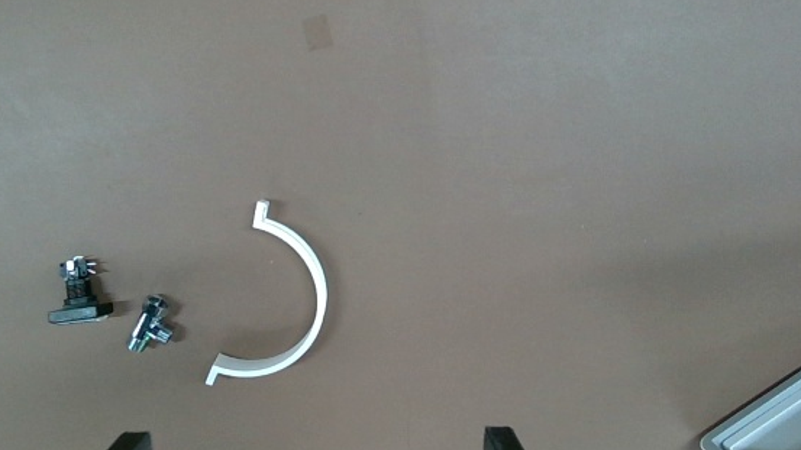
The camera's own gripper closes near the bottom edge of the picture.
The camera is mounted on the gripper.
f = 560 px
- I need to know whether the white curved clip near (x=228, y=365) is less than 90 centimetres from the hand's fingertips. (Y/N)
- Y
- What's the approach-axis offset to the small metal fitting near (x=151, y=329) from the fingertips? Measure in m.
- Around 0.395 metres to go.
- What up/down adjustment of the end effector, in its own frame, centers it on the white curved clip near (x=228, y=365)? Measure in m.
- In the tool frame, the vertical correction needed to align with the white curved clip near (x=228, y=365) is 0.109 metres down.
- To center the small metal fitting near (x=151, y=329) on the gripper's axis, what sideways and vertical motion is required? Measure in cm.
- It's 19.7 centimetres to the left and 7.2 centimetres down.
